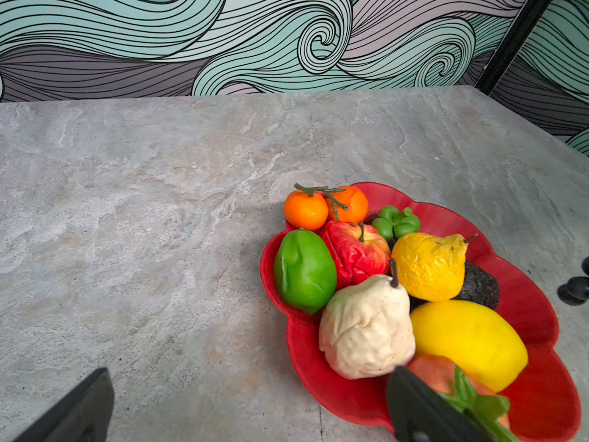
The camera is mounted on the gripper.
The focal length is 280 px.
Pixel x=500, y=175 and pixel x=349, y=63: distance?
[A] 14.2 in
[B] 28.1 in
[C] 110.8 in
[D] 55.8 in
A
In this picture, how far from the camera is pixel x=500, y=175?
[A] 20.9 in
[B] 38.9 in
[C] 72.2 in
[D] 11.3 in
A
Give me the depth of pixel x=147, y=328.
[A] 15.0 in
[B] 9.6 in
B
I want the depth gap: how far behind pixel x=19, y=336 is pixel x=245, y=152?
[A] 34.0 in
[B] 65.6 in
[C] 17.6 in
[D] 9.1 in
D
